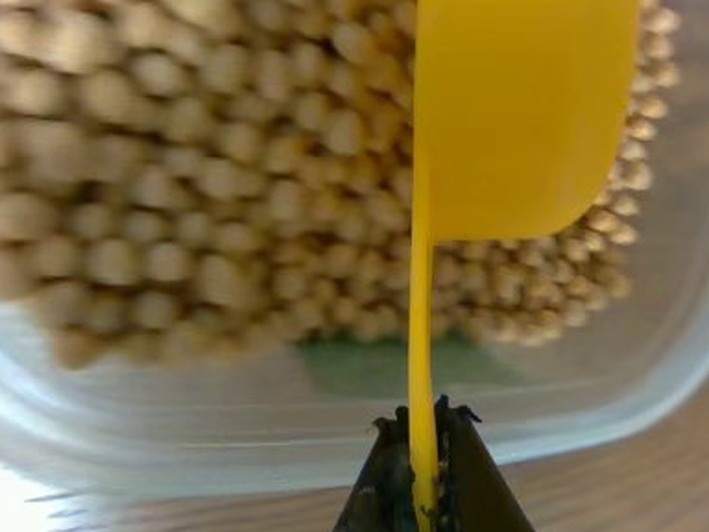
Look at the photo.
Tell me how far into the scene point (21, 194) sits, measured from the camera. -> 8.1 centimeters
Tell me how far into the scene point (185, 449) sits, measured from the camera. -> 17.0 centimeters
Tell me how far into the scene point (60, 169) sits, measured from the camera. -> 8.4 centimeters
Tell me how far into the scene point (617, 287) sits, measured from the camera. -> 14.5 centimeters
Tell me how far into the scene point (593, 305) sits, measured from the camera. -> 14.5 centimeters
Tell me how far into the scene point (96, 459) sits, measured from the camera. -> 16.1 centimeters
